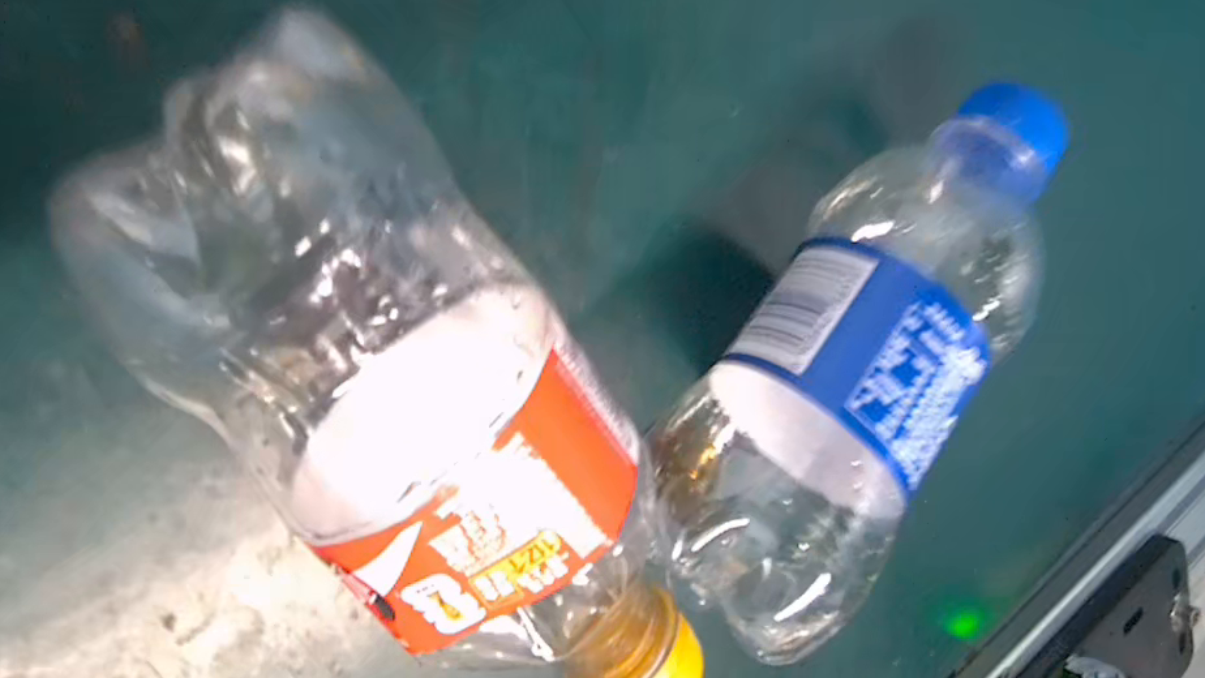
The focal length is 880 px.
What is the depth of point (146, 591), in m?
0.180
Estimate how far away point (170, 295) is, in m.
0.129
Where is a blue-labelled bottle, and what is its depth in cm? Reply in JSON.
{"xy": [800, 445], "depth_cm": 20.5}
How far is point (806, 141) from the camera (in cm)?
26.1
